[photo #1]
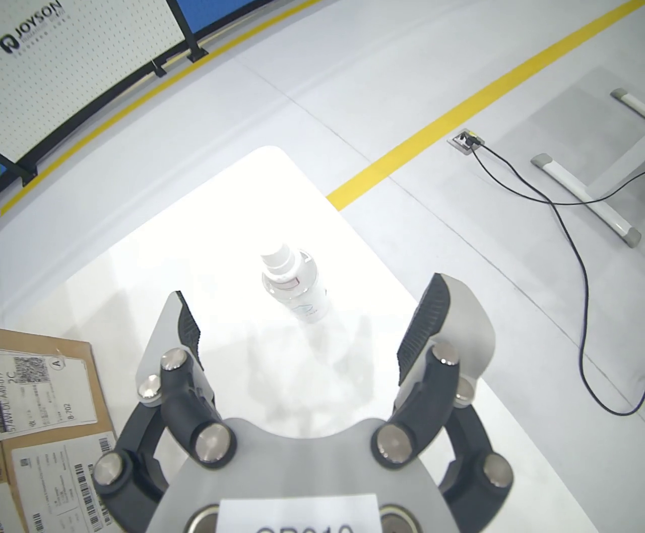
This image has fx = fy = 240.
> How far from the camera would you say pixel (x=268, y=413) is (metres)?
0.230 metres
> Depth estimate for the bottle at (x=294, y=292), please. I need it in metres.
0.173 metres
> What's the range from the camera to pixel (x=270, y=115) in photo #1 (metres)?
1.376 metres
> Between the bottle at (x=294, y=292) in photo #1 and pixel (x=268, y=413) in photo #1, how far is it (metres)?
0.135 metres
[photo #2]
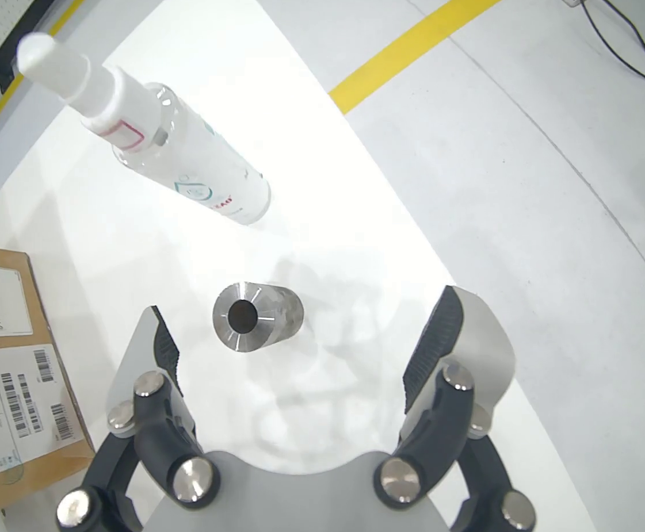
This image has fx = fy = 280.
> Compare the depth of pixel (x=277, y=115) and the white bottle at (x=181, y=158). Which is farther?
pixel (x=277, y=115)
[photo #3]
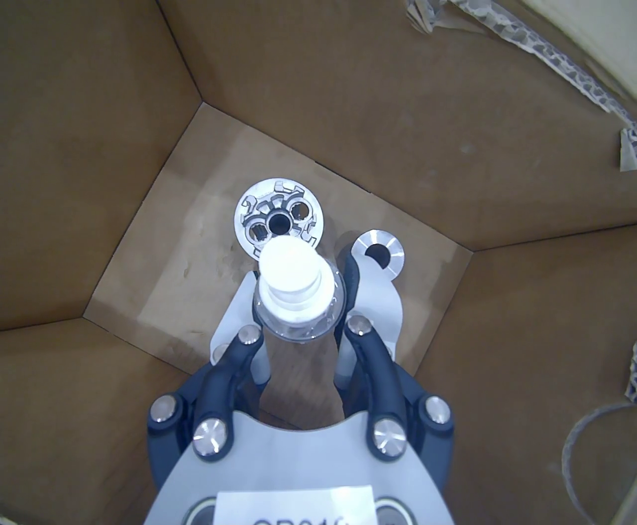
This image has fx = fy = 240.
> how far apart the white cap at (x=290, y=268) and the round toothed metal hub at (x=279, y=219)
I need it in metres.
0.092 metres
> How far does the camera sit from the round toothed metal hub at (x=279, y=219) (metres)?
0.162 metres
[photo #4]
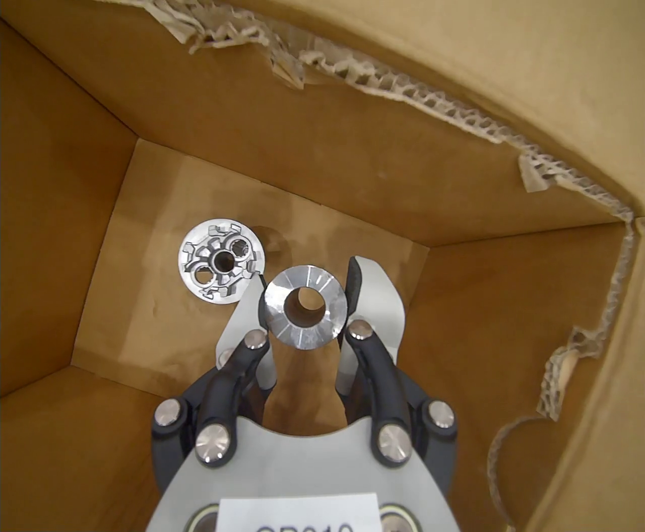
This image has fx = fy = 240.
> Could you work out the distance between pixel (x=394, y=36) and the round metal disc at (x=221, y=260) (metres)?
0.153 metres
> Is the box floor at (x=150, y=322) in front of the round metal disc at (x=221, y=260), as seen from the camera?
nope
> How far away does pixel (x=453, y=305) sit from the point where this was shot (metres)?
0.183 metres
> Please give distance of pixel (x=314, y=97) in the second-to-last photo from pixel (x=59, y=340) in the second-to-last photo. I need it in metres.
0.234 metres
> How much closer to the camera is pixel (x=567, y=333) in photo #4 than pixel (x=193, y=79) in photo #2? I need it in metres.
0.125 metres
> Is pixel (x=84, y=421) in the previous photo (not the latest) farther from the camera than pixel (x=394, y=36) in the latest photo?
yep
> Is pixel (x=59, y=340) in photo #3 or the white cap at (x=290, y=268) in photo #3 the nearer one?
the white cap at (x=290, y=268) in photo #3
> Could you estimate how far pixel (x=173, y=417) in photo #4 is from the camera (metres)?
0.069 metres
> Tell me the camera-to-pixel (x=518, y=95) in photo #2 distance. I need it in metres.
0.748 metres
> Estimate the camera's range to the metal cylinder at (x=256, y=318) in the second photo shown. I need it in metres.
0.141 metres
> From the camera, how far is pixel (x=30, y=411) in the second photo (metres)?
0.203 metres
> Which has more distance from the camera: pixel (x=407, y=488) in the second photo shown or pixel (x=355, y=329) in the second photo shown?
pixel (x=355, y=329) in the second photo shown
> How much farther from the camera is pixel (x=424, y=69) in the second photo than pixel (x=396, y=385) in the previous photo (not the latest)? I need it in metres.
0.757 metres
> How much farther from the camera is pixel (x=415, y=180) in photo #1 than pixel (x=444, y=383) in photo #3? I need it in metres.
0.838 metres
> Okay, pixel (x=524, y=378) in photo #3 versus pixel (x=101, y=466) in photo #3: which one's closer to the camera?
pixel (x=101, y=466) in photo #3
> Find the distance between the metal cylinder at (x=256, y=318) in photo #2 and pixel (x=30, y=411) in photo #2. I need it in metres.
0.238 metres
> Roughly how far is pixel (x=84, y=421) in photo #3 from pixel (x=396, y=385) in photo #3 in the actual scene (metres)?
0.155 metres
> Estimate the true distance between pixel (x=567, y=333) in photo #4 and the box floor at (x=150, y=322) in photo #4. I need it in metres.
0.287 metres
